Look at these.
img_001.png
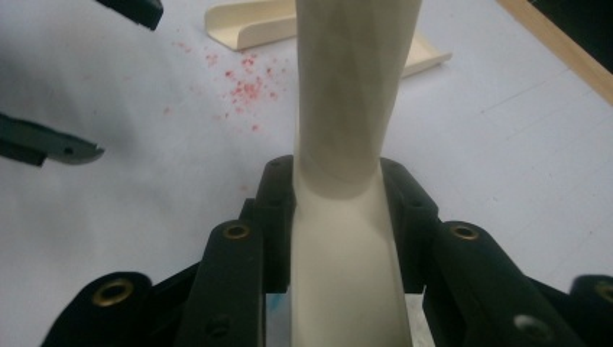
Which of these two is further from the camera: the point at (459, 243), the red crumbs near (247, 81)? red crumbs near (247, 81)
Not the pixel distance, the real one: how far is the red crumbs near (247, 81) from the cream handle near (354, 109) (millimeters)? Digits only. 175
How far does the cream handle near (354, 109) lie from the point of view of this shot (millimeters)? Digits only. 73
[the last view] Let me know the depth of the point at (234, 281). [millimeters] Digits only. 58
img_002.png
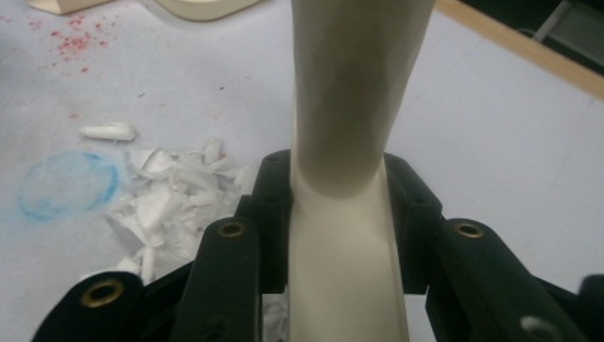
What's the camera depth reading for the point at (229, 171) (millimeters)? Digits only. 202
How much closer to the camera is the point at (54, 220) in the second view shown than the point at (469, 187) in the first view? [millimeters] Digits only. 58
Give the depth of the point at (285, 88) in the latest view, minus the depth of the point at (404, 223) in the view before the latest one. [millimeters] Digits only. 176
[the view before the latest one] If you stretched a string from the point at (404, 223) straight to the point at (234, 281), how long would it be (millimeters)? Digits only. 44
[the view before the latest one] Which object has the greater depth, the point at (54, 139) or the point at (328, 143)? point at (54, 139)
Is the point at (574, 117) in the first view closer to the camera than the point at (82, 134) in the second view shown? No.
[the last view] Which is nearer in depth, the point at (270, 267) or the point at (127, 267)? point at (270, 267)
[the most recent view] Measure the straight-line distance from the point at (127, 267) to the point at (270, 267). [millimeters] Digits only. 116
